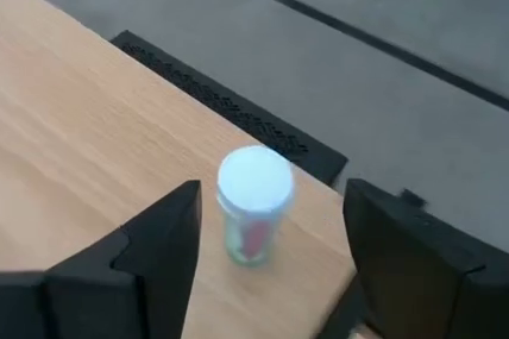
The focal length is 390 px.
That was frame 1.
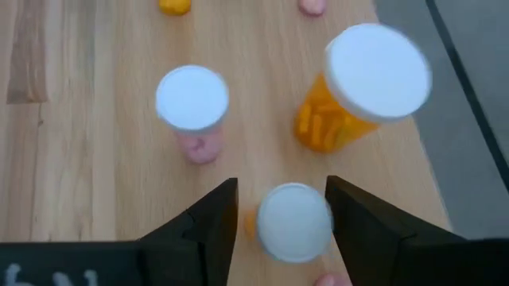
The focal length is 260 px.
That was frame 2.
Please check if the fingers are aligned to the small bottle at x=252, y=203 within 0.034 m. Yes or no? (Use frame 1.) yes
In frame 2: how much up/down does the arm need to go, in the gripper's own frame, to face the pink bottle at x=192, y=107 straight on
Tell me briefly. Looks like 0.035 m up.
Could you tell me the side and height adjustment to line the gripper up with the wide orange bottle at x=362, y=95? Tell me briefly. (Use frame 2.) Jog 0.032 m right and 0.038 m up.
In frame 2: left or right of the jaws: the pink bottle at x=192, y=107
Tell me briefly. It's left for the pink bottle at x=192, y=107.
